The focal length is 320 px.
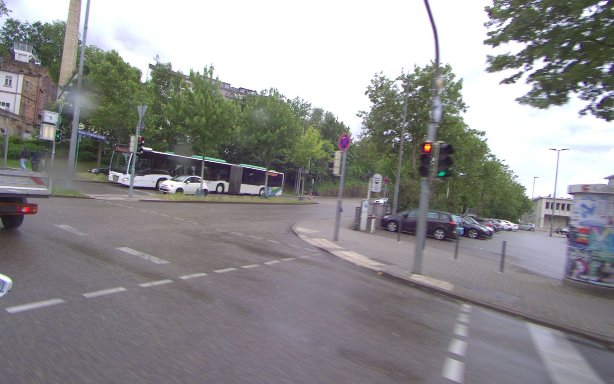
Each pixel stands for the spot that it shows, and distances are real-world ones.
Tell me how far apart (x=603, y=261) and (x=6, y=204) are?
13973 millimetres

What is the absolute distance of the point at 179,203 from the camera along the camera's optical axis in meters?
17.6

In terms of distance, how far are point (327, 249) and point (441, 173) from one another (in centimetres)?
392

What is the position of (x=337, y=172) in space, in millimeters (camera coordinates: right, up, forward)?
(1066, 986, 11465)

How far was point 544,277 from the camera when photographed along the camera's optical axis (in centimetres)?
1074

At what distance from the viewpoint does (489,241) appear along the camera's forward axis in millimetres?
22286

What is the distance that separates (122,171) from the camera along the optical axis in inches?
861

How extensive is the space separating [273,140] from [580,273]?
64.8ft

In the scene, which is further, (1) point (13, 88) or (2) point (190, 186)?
(1) point (13, 88)

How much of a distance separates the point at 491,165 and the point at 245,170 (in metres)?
27.1

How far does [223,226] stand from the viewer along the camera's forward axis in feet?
38.7

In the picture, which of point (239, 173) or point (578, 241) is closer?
point (578, 241)

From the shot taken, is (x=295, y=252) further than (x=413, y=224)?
No

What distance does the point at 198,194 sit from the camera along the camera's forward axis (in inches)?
802

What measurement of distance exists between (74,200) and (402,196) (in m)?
19.7

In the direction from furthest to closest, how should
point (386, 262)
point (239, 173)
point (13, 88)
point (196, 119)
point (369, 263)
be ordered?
point (13, 88)
point (239, 173)
point (196, 119)
point (386, 262)
point (369, 263)

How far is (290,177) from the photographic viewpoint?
2722 inches

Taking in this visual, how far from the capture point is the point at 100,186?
20864 mm

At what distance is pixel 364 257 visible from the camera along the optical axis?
9.17m

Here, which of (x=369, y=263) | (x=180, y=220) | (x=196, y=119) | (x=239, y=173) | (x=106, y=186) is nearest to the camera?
(x=369, y=263)

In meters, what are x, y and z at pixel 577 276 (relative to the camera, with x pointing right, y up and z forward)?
(7.42, -2.02, 8.71)

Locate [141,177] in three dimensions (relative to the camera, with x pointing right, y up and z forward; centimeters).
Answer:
(-1188, 157, 2251)

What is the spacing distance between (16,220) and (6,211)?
60.5 inches
